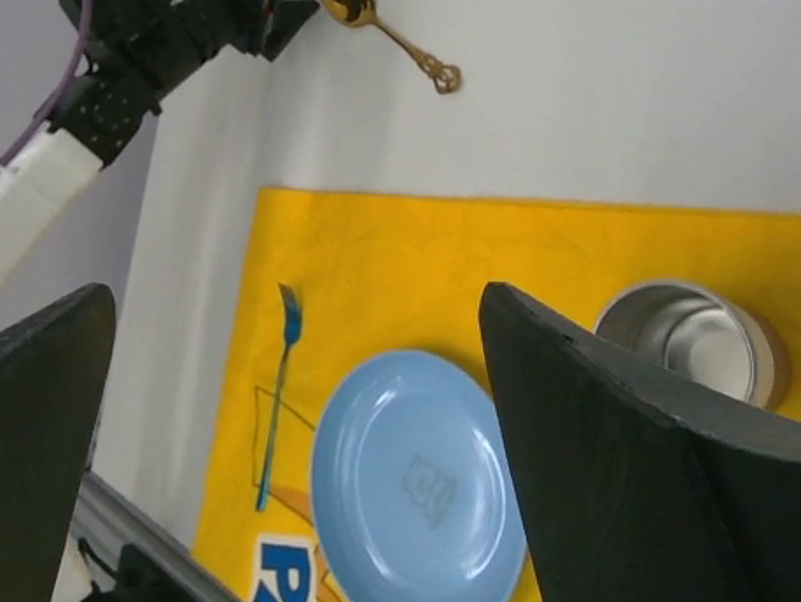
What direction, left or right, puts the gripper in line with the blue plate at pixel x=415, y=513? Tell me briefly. Hmm, right.
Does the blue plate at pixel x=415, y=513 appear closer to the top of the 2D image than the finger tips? No.
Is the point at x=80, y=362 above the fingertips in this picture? No.
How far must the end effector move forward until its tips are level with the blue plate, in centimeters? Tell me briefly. About 6.7cm, forward only.
